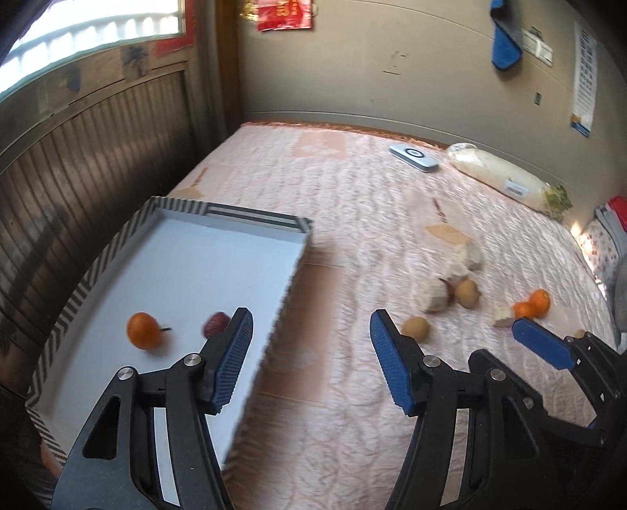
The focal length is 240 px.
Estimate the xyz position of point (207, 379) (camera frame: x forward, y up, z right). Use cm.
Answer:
(6.8, -4.1, -3.4)

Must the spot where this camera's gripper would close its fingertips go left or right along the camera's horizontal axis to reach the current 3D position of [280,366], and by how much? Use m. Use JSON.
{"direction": "left", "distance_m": 0.023}

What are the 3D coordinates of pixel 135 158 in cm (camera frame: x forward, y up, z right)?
(35.1, 19.1, -34.2)

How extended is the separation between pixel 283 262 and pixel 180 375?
182mm

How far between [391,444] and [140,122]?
1.968 ft

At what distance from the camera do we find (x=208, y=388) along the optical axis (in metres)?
0.07

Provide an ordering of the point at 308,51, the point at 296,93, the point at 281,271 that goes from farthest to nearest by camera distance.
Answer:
the point at 296,93, the point at 308,51, the point at 281,271

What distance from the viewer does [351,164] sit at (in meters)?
0.39

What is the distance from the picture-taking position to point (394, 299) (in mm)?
218

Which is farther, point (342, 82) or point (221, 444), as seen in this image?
point (342, 82)

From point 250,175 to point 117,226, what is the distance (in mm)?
275

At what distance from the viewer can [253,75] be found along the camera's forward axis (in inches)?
23.16

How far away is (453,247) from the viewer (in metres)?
0.27

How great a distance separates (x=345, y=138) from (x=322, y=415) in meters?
0.50

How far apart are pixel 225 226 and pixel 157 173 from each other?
1.060ft

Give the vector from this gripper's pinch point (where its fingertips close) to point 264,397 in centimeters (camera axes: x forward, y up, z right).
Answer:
(2.7, -7.1, -3.4)

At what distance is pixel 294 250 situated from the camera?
0.25 metres

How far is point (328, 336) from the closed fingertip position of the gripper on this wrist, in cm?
7.2

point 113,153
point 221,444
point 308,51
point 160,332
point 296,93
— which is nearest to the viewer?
point 221,444

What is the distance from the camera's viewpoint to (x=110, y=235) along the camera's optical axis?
1.074 ft

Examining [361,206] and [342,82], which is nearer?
[361,206]

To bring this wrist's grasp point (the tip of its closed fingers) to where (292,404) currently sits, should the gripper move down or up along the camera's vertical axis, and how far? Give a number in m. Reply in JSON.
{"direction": "down", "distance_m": 0.075}

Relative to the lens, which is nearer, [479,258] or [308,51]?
[479,258]

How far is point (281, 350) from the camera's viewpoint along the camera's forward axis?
18.4cm

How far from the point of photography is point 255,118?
700 mm

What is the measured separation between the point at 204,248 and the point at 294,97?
624 millimetres

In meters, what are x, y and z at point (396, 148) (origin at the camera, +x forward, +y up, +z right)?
(0.425, 0.214, 0.172)
